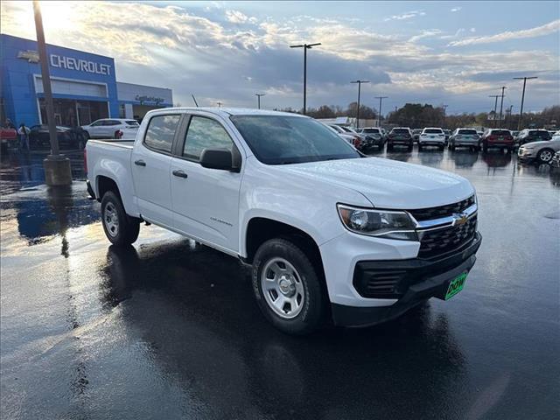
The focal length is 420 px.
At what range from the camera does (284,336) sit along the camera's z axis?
371 centimetres

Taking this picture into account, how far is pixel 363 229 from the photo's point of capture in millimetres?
3053

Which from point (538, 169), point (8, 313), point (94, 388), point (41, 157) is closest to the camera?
point (94, 388)

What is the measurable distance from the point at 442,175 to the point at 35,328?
408cm

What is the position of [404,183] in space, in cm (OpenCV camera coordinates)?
(101, -22, 336)

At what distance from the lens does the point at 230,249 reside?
13.7 feet

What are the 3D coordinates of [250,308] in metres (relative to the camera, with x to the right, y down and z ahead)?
(-0.30, 1.02, 4.29)

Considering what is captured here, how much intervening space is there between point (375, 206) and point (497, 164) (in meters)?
19.8

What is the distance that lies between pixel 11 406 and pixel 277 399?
1.85 m

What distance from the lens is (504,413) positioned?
274 centimetres

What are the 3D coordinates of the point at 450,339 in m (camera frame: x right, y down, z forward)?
(1.50, 1.15, 3.67)

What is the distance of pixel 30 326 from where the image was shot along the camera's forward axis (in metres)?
3.97

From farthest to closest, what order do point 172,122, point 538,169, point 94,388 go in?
point 538,169 > point 172,122 > point 94,388

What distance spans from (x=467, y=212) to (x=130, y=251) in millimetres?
4645

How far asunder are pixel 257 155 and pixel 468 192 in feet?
6.36

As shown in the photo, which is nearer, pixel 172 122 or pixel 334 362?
pixel 334 362

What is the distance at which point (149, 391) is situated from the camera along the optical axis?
2980 mm

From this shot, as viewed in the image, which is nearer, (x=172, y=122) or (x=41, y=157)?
(x=172, y=122)

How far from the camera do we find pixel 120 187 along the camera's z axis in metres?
5.83

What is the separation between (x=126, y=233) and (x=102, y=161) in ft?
3.75

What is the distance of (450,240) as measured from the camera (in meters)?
3.37

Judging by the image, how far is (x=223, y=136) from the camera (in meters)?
4.32

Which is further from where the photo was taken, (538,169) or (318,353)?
(538,169)
